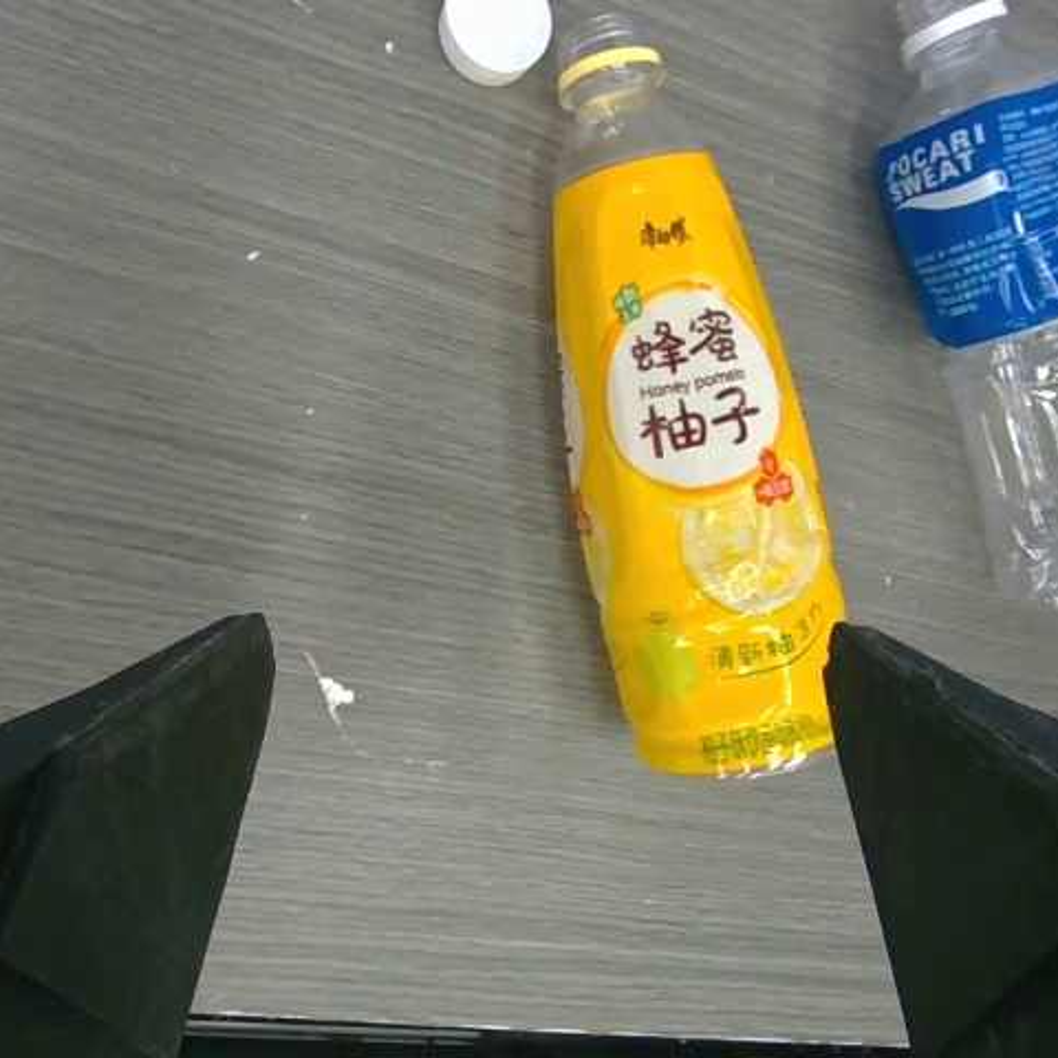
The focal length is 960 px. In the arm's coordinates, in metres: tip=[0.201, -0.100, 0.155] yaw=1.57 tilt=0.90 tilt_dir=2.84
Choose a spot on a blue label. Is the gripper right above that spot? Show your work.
Blue label: pixel (992, 181)
Spot straight below the gripper: (377, 578)
Offset right in the picture ≈ 0.171 m
Offset up in the picture ≈ 0.119 m
Picture right, in the arm's axes = (cos(yaw), sin(yaw)) = (cos(1.57), sin(1.57)) = (0.001, 1.000)
Picture up, in the arm's axes = (-sin(yaw), cos(yaw)) = (-1.000, 0.001)
Move = offset right × picture right + offset up × picture up = 0.171 × (0.001, 1.000) + 0.119 × (-1.000, 0.001) = (-0.119, 0.171) m
Goal = tip + move = (0.201, -0.100) + (-0.119, 0.171) = (0.082, 0.071) m
Distance to move = √((-0.119)² + 0.171²) = 0.208 m
Lined up (within 0.02 m)? 0.208 ≥ 0.02, so no
